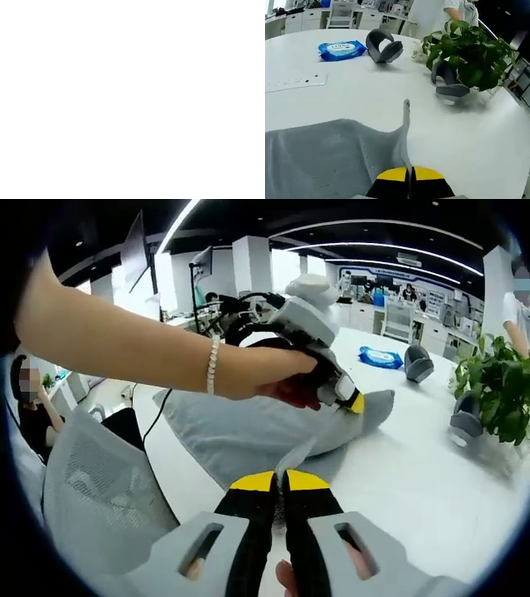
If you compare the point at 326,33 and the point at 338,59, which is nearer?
the point at 338,59

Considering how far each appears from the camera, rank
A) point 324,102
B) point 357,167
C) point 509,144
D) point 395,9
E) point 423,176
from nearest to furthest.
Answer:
1. point 423,176
2. point 357,167
3. point 324,102
4. point 509,144
5. point 395,9

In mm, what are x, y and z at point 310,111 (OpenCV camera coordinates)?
(-189, 21, 218)

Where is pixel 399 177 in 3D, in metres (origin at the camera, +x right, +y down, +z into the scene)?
(0.000, 0.059, 0.082)

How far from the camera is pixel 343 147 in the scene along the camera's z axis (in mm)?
192

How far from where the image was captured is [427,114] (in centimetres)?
32.1

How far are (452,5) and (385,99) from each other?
3.911ft

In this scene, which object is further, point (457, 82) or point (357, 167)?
point (457, 82)

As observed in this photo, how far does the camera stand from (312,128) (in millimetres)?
193

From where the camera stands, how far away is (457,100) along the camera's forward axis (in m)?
0.424

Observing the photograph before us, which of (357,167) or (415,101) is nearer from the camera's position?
(357,167)

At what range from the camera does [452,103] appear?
1.301 ft

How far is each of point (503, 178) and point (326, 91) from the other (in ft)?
1.794

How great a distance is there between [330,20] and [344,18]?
0.913 ft

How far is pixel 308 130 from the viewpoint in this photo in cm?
18.9

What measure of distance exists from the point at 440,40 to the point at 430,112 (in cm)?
31.4

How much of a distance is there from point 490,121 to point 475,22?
1.222 m

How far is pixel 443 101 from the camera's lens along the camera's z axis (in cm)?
38.7

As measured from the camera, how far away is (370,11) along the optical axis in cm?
201.5

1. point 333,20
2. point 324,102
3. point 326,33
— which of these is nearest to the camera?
point 324,102

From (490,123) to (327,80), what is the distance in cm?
58.8

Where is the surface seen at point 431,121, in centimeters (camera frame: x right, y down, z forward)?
(8.4, 5.7, 30.2)

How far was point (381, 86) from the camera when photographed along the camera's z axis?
1.142 feet
